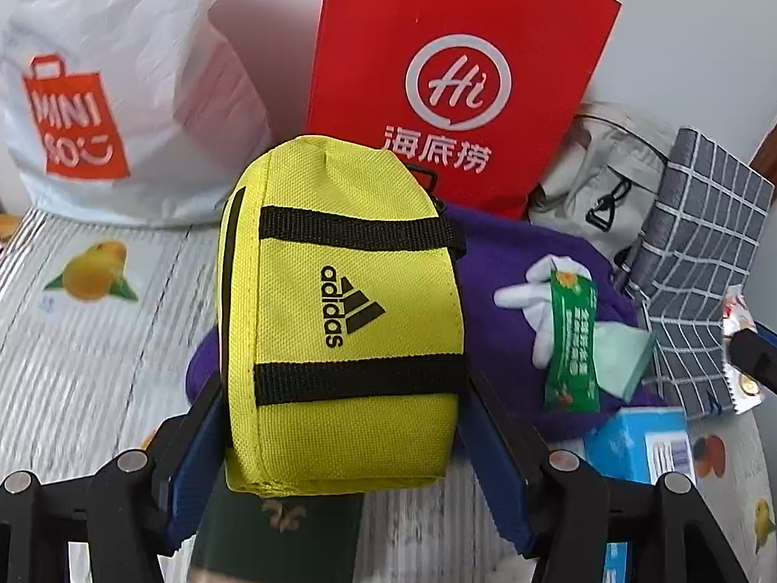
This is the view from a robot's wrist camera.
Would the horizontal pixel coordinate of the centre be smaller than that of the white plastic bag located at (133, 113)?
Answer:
no
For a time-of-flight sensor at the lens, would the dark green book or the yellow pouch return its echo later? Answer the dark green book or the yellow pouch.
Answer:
the dark green book
